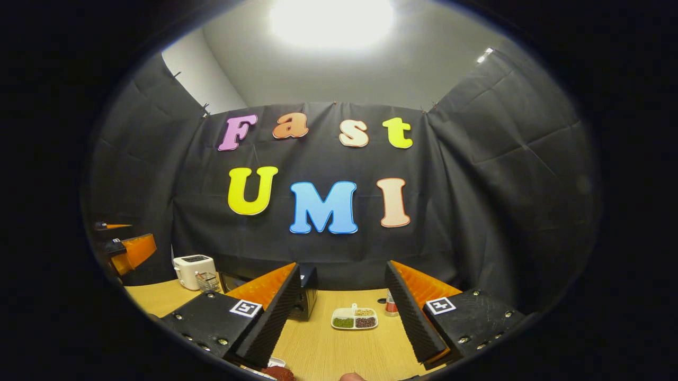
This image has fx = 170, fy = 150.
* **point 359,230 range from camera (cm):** 79.7
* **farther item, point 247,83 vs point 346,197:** point 247,83
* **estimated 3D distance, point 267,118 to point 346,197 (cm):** 80.3
